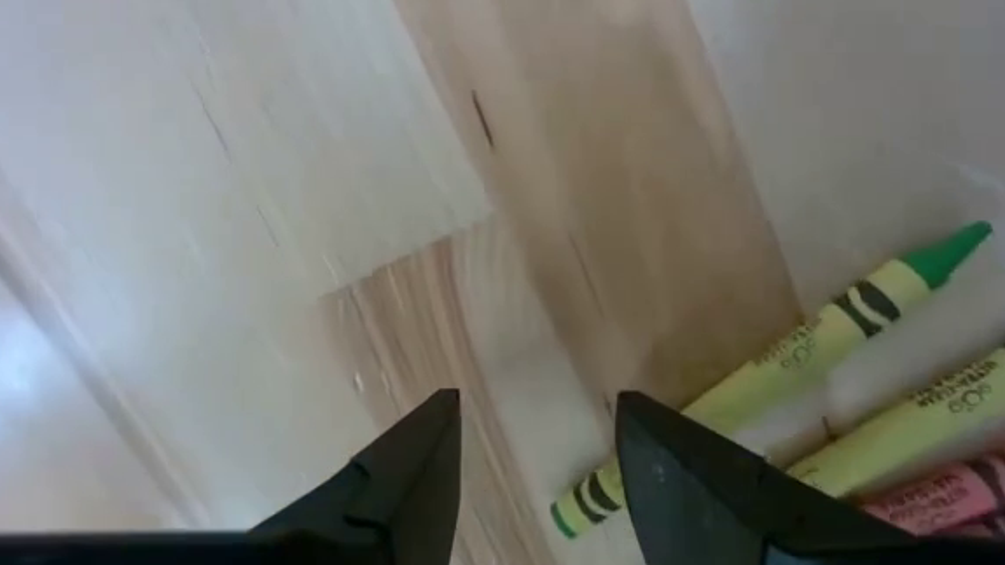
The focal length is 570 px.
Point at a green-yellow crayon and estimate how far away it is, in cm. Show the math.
Pixel: (976, 396)
Edges: (913, 393), (941, 445)
Span in the image = √((941 - 913)² + (445 - 393)²) = 59 px
Physical span ≈ 1.1 cm
Depth = focal length · physical span / span in the image = 570 · 1.1 / 59 = 10.6 cm
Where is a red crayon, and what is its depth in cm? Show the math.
Pixel: (976, 487)
Edges: (950, 465), (969, 519)
Span in the image = √((969 - 950)² + (519 - 465)²) = 57 px
Physical span ≈ 1.1 cm
Depth = focal length · physical span / span in the image = 570 · 1.1 / 57 = 11.0 cm
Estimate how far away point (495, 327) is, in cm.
11.1
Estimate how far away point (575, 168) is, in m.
0.10
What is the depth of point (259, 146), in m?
0.11
